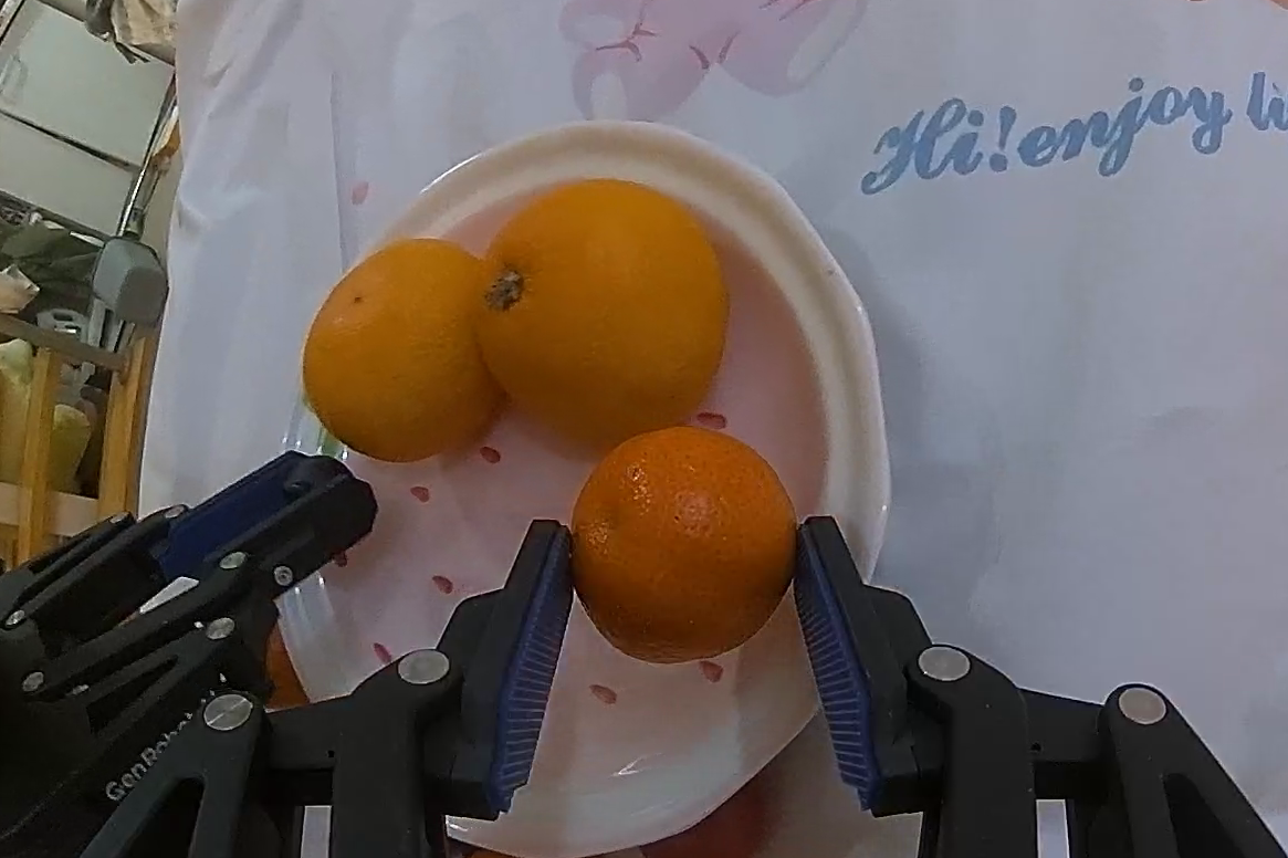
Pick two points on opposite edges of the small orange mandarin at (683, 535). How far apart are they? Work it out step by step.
Real size ~ 4.3 cm
Opposite edges: (676, 425), (692, 660)
Apparent size = sqrt((692 - 676)**2 + (660 - 425)**2) = 236 px
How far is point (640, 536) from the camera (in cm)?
11.0
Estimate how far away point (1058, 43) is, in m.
0.139
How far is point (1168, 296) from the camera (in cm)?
11.7
